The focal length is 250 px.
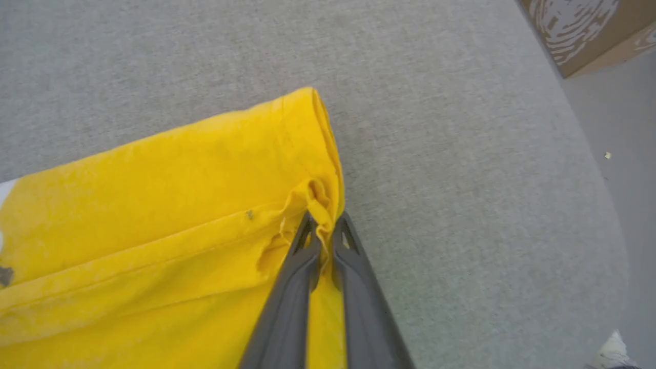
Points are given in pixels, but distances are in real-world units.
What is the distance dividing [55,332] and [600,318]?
281 mm

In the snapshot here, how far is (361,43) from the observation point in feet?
0.467

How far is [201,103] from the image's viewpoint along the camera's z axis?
129mm

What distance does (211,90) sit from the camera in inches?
5.16

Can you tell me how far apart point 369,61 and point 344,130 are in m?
0.044

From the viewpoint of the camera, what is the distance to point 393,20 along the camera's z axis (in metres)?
0.148

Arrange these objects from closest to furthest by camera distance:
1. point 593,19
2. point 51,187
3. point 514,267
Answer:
point 51,187 < point 514,267 < point 593,19

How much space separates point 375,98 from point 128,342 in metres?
0.166

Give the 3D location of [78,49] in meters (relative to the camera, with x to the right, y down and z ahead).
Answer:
(-0.138, -0.073, 0.132)

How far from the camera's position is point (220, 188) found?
11.4 centimetres

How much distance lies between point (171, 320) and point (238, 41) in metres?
0.143

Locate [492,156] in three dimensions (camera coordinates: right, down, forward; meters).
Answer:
(0.092, -0.014, 0.139)

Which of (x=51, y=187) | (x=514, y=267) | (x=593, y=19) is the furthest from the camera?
(x=593, y=19)

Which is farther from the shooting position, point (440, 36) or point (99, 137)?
point (440, 36)

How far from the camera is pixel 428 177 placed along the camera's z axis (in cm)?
13.2

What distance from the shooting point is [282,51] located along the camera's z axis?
0.138 metres

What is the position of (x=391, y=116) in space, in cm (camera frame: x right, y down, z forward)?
(3.4, -3.6, 13.6)

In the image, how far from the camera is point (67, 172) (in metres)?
0.110

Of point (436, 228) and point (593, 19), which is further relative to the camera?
point (593, 19)

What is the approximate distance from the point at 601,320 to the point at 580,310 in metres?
0.017

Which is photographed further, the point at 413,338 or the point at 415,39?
the point at 415,39

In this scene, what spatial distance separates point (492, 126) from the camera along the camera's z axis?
14.2 centimetres

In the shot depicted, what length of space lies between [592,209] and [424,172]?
0.110 meters
